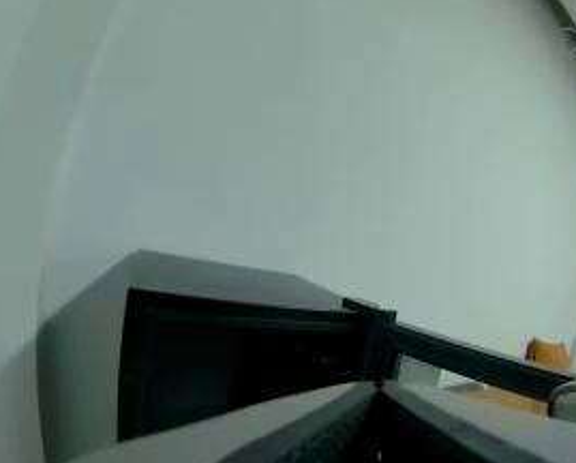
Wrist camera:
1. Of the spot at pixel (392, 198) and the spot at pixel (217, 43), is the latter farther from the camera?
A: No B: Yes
A
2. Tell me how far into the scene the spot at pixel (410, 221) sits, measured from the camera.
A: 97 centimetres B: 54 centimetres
A
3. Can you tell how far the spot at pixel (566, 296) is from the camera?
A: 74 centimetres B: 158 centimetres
B
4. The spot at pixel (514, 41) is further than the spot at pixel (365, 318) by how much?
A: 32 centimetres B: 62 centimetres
B
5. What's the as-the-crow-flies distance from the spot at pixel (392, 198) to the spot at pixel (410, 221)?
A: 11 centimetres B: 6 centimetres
A
